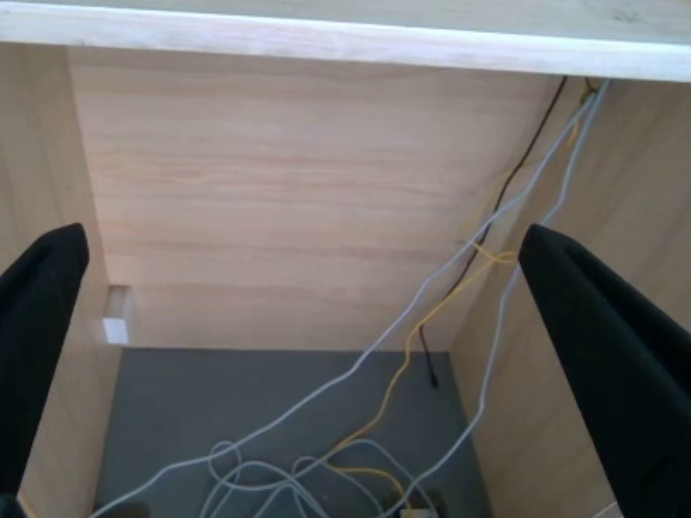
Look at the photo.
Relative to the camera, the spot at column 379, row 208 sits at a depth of 88.0 centimetres.
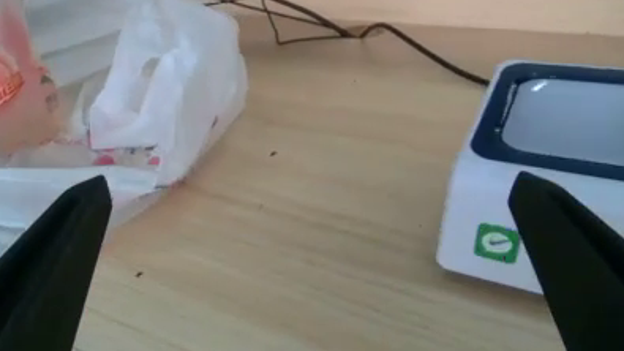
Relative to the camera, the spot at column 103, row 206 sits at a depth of 11.1 centimetres.
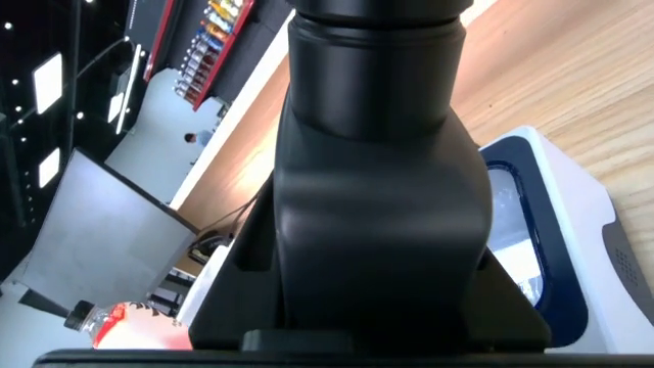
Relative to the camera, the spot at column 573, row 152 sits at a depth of 19.4 centimetres.
